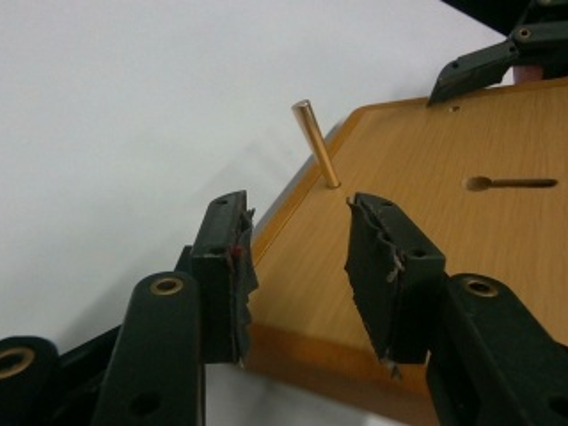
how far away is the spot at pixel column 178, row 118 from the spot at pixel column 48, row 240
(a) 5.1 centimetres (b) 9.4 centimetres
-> (b)
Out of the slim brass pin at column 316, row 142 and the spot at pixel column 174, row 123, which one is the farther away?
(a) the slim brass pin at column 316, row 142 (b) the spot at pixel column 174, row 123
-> (b)
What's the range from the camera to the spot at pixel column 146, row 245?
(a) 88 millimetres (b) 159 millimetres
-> (b)
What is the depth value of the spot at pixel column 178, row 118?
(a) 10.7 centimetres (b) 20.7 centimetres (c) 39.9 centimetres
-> (b)
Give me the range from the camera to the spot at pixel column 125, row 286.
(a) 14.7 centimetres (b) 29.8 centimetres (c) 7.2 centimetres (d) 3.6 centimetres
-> (a)
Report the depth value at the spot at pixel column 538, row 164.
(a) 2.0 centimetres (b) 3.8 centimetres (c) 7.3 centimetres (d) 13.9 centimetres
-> (d)
